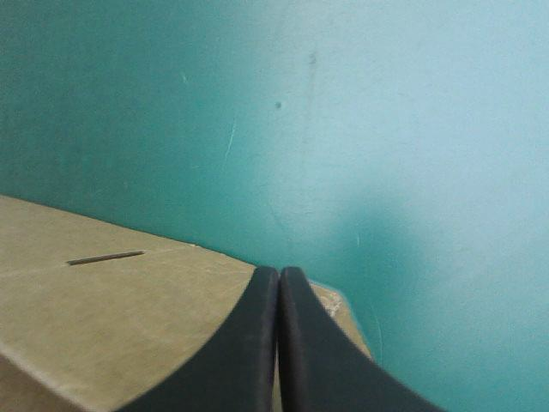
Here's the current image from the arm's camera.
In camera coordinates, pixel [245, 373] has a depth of 6.9 cm.
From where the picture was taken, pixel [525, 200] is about 25.4 cm away.
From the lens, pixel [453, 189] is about 26.4 cm away.
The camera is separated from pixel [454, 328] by 25.9 cm.
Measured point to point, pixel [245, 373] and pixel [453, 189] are 22.9 cm apart.
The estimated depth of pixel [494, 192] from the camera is 25.9 cm.
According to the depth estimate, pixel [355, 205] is 27.8 cm from the camera.
